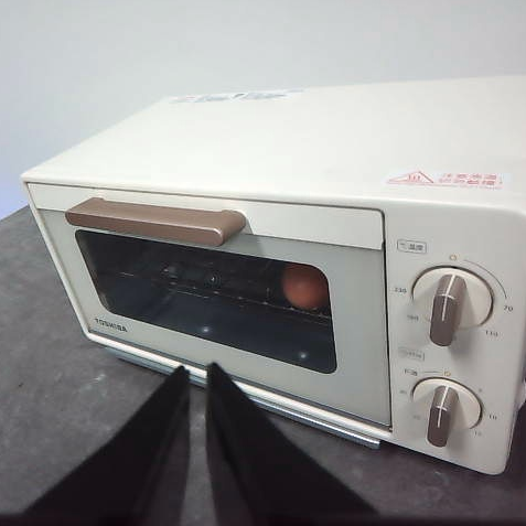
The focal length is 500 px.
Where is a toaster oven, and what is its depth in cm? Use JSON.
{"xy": [330, 242], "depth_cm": 27.4}
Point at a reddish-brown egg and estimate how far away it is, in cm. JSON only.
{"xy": [304, 283], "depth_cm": 31.8}
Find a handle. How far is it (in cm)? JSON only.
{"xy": [204, 227], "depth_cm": 28.9}
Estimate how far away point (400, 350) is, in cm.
28.5
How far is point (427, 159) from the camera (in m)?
0.27
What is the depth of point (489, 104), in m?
0.32
